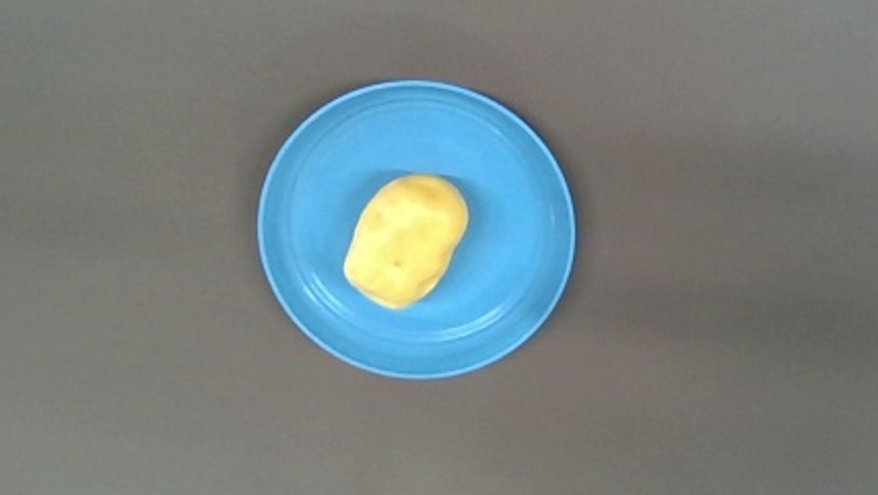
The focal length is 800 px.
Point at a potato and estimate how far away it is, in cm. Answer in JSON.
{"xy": [413, 223], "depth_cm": 47.2}
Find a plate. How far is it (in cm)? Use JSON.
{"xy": [388, 130], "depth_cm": 49.8}
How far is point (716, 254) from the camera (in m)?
0.526
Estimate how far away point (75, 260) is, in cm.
53.8
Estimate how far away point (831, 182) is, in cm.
50.8
